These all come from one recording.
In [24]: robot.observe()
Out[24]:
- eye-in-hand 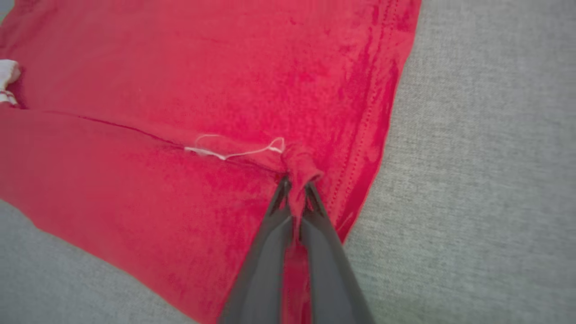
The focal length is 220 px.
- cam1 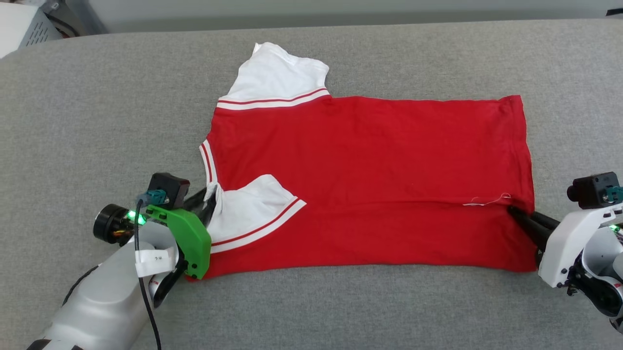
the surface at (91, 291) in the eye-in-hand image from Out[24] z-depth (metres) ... 0.135
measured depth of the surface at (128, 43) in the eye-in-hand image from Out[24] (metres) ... 0.170
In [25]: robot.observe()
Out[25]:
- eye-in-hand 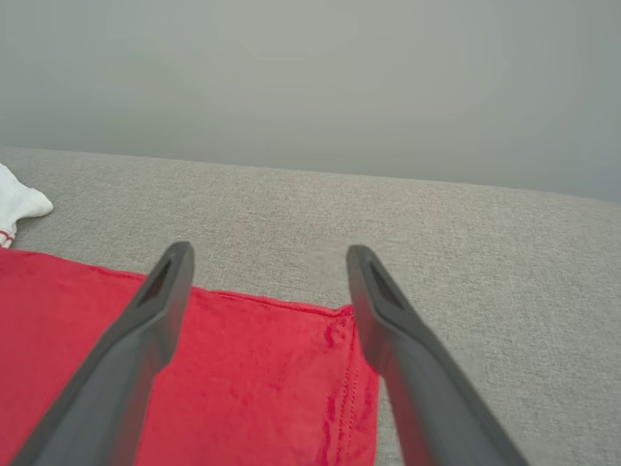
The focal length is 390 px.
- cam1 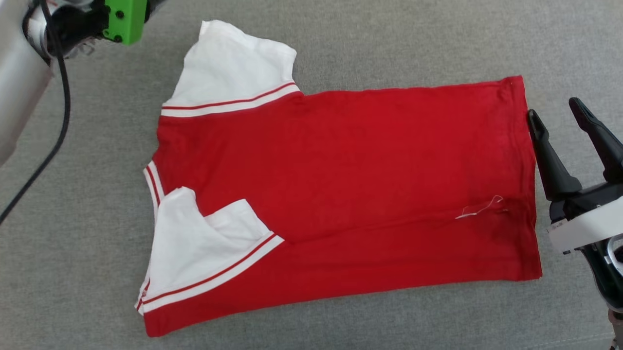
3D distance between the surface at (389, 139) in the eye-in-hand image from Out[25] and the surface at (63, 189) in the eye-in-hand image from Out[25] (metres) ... 0.428
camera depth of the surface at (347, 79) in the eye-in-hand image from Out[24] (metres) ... 0.122
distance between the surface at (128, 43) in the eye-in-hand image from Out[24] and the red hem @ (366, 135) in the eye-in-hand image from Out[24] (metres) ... 0.192
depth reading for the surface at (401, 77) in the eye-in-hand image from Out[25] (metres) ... 0.509
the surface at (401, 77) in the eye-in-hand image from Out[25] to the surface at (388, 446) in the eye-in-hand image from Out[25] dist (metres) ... 0.440
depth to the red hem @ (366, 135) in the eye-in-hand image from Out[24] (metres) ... 0.110
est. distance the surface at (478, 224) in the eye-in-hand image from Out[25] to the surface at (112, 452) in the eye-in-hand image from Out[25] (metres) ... 0.339
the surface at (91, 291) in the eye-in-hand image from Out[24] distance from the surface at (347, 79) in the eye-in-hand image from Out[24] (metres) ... 0.204
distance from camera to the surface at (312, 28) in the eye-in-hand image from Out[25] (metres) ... 0.477
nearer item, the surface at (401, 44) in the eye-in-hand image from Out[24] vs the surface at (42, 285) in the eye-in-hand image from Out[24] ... surface at (401, 44) in the eye-in-hand image from Out[24]
